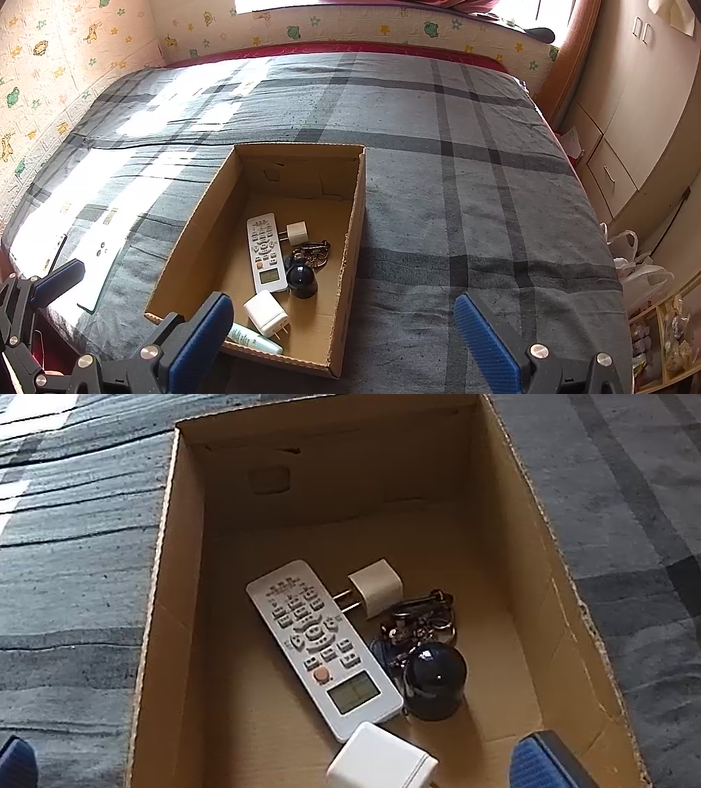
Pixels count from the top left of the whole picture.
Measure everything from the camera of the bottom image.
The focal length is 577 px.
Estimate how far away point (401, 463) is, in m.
0.418
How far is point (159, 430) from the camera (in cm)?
58.9
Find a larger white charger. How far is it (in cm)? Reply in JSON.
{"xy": [380, 771], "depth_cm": 29.6}
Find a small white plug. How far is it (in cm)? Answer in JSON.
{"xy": [373, 586], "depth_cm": 37.6}
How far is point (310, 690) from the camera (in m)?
0.348
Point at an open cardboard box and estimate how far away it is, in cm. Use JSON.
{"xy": [558, 581], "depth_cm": 26.9}
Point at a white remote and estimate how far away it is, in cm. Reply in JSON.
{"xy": [323, 650], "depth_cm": 36.1}
